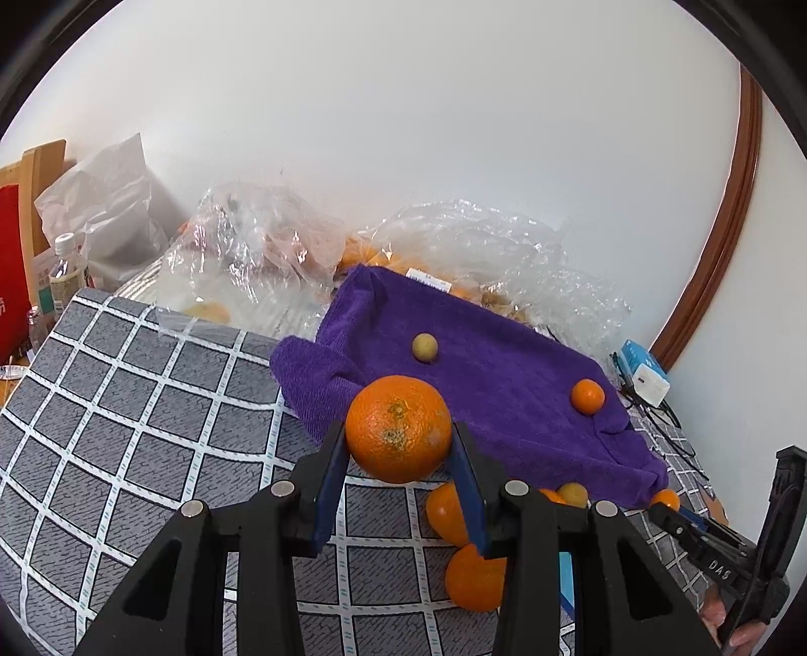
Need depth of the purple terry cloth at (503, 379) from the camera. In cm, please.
30.7 centimetres
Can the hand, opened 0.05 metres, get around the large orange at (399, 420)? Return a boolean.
true
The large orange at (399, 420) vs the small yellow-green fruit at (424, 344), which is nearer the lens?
the large orange
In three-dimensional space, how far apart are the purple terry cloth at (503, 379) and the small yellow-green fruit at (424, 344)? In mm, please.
99 millimetres
